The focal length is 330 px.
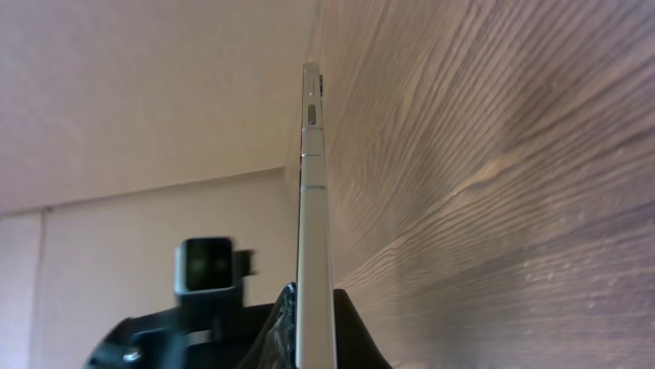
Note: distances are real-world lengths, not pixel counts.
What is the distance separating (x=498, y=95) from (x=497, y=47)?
35mm

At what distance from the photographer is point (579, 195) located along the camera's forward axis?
214 mm

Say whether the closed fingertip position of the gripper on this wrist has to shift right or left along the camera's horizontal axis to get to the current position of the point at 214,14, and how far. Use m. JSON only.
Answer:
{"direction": "left", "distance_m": 0.164}

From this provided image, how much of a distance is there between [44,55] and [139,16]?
0.157m

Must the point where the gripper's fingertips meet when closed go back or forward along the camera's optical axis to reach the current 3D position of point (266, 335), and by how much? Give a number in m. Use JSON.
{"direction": "back", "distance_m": 0.028}

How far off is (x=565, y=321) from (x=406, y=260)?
206mm

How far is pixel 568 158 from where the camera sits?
215 millimetres

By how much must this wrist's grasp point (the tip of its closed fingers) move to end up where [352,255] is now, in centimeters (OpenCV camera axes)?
(5.2, 9.9, 52.2)

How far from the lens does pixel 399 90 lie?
0.372 metres

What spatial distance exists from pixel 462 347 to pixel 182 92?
23.56 inches

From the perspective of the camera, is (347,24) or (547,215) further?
(347,24)

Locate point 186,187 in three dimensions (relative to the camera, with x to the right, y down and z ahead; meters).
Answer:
(-0.422, 0.012, 1.016)

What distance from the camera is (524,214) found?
0.839ft

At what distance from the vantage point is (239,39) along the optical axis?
1.782ft

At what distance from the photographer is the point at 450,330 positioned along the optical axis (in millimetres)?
380

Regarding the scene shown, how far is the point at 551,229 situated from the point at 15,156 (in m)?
0.890

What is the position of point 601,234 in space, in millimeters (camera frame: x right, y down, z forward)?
(174, 32, 207)

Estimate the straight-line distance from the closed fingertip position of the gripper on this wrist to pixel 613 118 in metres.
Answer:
0.203

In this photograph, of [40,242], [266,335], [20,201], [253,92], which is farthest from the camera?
[40,242]

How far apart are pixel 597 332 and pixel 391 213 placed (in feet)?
0.825

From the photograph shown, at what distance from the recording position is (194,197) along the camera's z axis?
39.66 inches

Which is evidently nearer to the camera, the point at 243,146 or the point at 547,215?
the point at 547,215

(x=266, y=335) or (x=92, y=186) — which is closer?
(x=266, y=335)

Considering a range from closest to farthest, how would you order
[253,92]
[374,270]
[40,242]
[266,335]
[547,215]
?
[266,335] → [547,215] → [374,270] → [253,92] → [40,242]

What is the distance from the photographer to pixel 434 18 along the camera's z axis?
29.9 cm

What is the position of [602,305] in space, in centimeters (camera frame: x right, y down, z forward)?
(18.2, 8.0, 21.6)

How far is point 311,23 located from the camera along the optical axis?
55.1 centimetres
